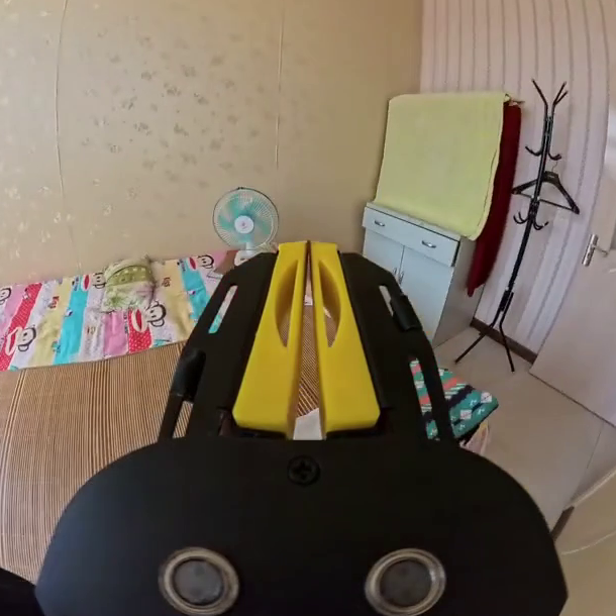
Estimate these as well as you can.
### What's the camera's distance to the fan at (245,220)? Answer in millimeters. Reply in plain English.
From the viewpoint of this photo, the fan at (245,220) is 1595 millimeters away.

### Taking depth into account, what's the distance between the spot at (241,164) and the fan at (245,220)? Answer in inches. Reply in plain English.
The straight-line distance between the spot at (241,164) and the fan at (245,220) is 19 inches.

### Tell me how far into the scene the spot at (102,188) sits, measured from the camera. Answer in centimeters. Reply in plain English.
Measured from the camera, the spot at (102,188) is 137 centimeters away.

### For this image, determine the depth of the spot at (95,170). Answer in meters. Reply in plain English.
The depth of the spot at (95,170) is 1.28 meters.

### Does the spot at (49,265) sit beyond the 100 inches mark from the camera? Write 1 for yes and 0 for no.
0

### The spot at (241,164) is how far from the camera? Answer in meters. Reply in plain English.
From the viewpoint of this photo, the spot at (241,164) is 1.71 meters away.

